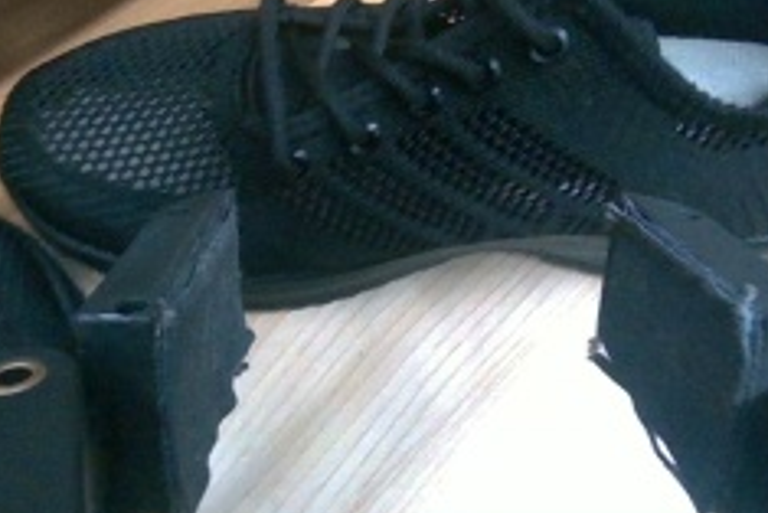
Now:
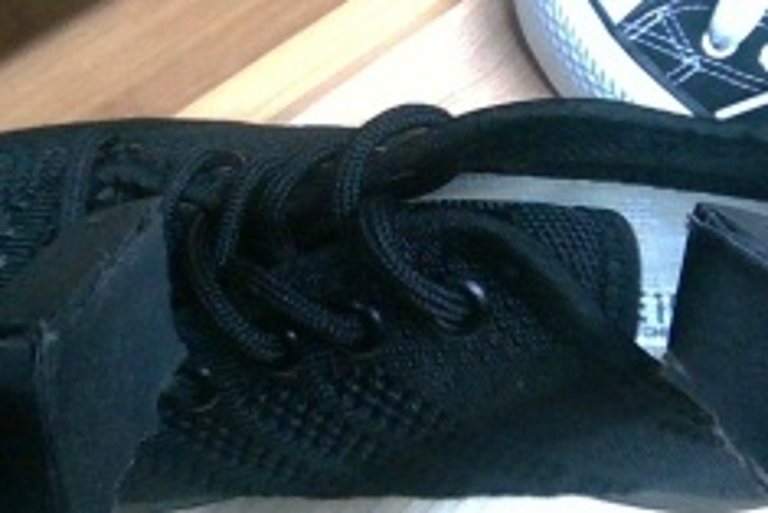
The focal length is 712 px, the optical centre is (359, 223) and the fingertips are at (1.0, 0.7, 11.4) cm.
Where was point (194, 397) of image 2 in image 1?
[359, 153]
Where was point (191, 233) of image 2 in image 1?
[356, 40]
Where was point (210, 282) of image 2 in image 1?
[380, 58]
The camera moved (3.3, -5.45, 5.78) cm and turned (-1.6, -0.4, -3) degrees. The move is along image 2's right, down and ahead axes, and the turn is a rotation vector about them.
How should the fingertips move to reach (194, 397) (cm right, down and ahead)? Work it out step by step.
Match in image 1: (359, 153)
Lens distortion: small
With the camera's turn undone = (359, 153) rotated by (1.6, 0.4, 3) degrees = (368, 133)
Shift in y = 133 - 397 = -264 px
Pixels from centre = 133 - 223 = -90 px
Depth = (focal length × move down - pixels from centre × move ahead) / shift = (712 × (-5.45) - (-90) × 5.78) / (-264) = (-3880.4 - (-520.2)) / (-264) = -3360.2 / (-264) = 12.7 cm
Right of the camera = (x - centre x) × depth / focal length = (194 - 359) × 12.7 / 712 = -2.9 cm
Down from the camera = (y - centre y) × depth / focal length = (397 - 223) × 12.7 / 712 = 3.1 cm
From the fingertips = (right, down, depth) - fingertips = (-2.9, 3.1, 12.7) - (1.0, 0.7, 11.4) = (-3.9, 2.4, 1.3) cm
Between the fingers? no
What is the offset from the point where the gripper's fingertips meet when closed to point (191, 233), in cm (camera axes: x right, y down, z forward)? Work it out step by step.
Match in image 1: (356, 40)
Lens distortion: small
With the camera's turn undone = (356, 40) rotated by (1.6, 0.4, 3) degrees = (371, 19)
Shift in y = 19 - 233 = -214 px
Pixels from centre = 19 - 223 = -204 px
Depth = (focal length × move down - pixels from centre × move ahead) / shift = (712 × (-5.45) - (-204) × 5.78) / (-214) = (-3880.4 - (-1179.12)) / (-214) = -2701.28 / (-214) = 12.6 cm
Right of the camera = (x - centre x) × depth / focal length = (191 - 359) × 12.6 / 712 = -3.0 cm
Down from the camera = (y - centre y) × depth / focal length = (233 - 223) × 12.6 / 712 = 0.2 cm
From the fingertips = (right, down, depth) - fingertips = (-3.0, 0.2, 12.6) - (1.0, 0.7, 11.4) = (-4.0, -0.5, 1.2) cm
Between the fingers? maybe
